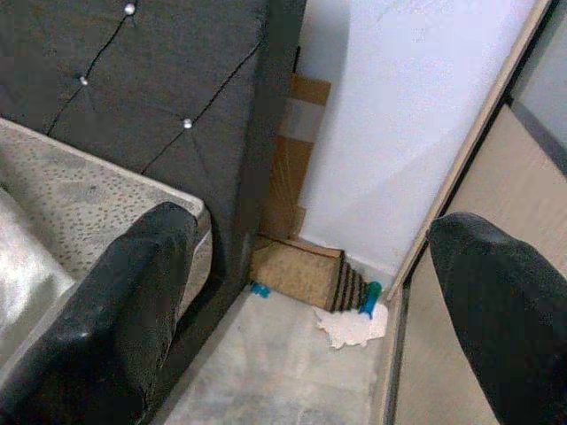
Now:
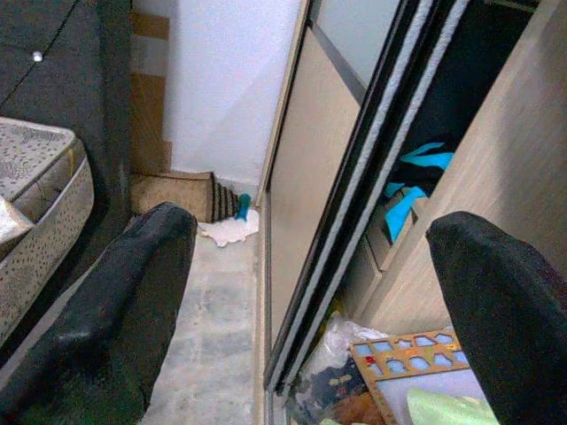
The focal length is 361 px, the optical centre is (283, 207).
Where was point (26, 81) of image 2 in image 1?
[172, 145]
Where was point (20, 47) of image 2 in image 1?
[174, 113]
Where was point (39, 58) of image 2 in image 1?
[188, 126]
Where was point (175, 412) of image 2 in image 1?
out of view
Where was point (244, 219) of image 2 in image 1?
[369, 314]
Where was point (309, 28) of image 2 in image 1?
[507, 105]
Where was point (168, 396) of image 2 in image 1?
out of view
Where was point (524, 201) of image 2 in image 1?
out of view
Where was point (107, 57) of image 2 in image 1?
[254, 129]
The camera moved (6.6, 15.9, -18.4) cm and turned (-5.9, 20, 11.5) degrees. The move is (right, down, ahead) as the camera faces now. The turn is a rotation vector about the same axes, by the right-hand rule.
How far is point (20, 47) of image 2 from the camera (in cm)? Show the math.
Same point in image 1: (174, 113)
Lens distortion: small
Without the rotation = (174, 113) rotated by (5.9, -20, -11.5) degrees = (-21, 92)
Shift in y = 92 − 47 = 45 px
Pixels from centre = 92 − 207 = -115 px
Depth = (focal length × move down − pixels from centre × move ahead) ÷ shift = (361 × 15.9 − (-115) × (-18.4)) ÷ 45 = (5739.9 − 2116) ÷ 45 = 3623.9 ÷ 45 = 80.5 cm
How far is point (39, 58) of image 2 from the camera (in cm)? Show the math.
Same point in image 1: (188, 126)
Lens distortion: small
Without the rotation = (188, 126) rotated by (5.9, -20, -11.5) degrees = (4, 106)
Shift in y = 106 − 58 = 48 px
Pixels from centre = 106 − 207 = -101 px
Depth = (focal length × move down − pixels from centre × move ahead) ÷ shift = (361 × 15.9 − (-101) × (-18.4)) ÷ 48 = (5739.9 − 1858.4) ÷ 48 = 3881.5 ÷ 48 = 80.9 cm
